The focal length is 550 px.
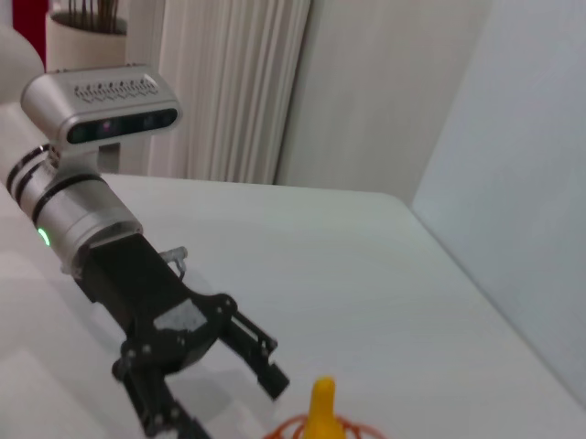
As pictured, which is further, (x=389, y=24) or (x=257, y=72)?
(x=257, y=72)

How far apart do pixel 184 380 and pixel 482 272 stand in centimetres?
38.4

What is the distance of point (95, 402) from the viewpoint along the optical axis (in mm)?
411

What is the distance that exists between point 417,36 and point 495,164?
54.5cm

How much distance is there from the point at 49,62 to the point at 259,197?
4.655 feet

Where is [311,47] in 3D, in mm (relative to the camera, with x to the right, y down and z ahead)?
(38, -510, 1632)

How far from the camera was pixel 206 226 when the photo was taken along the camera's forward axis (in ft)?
2.14

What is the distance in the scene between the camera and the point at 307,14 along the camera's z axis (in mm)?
1649

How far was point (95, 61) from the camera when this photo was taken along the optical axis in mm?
1827

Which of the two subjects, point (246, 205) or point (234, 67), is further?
point (234, 67)

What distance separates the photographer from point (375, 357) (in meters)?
0.52

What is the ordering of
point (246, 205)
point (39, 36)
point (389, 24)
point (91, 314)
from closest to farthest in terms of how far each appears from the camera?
point (91, 314), point (246, 205), point (389, 24), point (39, 36)

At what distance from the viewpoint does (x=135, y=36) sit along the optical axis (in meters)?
1.71

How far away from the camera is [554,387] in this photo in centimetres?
54.8

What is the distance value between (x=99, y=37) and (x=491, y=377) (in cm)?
167.1

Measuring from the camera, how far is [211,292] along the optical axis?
552 mm

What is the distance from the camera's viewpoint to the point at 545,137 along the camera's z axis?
586mm

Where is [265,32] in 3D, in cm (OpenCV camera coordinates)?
(-9.5, -53.1, 157.0)

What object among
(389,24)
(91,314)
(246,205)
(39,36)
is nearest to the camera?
(91,314)

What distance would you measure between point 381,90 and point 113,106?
3.224 feet

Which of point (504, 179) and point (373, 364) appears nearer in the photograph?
point (373, 364)

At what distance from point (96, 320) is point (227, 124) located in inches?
49.94

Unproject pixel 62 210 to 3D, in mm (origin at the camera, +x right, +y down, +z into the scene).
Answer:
(-150, -6, 355)
